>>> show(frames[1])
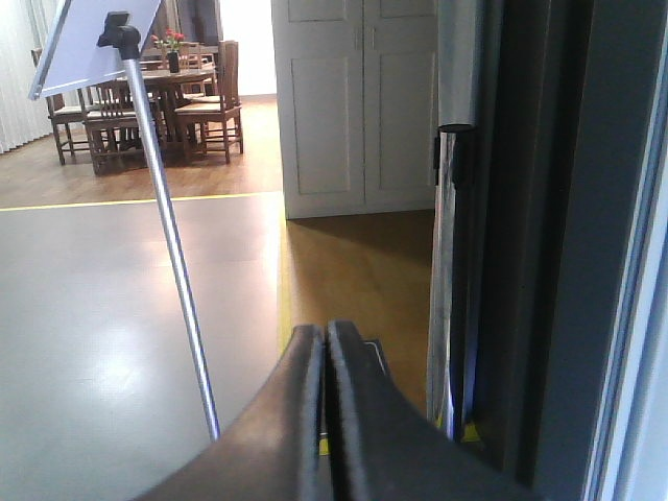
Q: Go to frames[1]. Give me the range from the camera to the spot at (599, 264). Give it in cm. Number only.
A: 30.4
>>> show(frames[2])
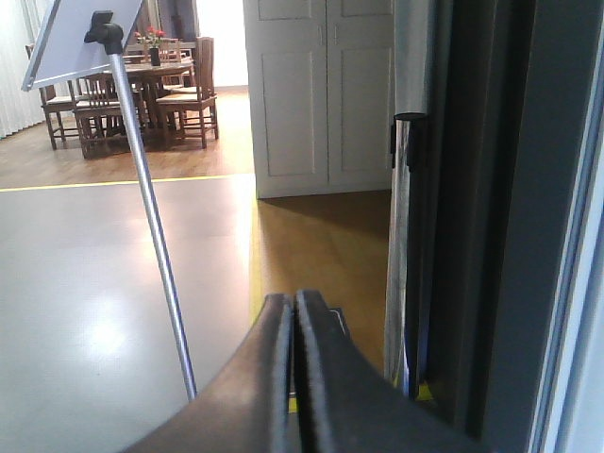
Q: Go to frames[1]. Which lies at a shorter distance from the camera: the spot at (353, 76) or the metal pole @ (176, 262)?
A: metal pole @ (176, 262)
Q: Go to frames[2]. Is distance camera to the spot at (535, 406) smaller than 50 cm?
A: yes
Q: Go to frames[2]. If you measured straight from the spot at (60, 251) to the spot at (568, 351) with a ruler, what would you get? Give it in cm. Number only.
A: 260.1
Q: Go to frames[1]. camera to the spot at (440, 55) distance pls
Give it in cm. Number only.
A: 104.2
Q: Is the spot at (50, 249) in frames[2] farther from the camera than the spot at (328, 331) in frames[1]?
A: yes
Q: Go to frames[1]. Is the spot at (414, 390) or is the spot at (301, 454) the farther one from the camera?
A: spot at (414, 390)
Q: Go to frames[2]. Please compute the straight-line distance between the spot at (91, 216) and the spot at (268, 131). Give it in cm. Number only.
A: 123.4
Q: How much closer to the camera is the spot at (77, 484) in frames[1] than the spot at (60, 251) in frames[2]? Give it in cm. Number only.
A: 118.4
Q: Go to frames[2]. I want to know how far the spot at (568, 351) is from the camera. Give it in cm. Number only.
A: 31.3
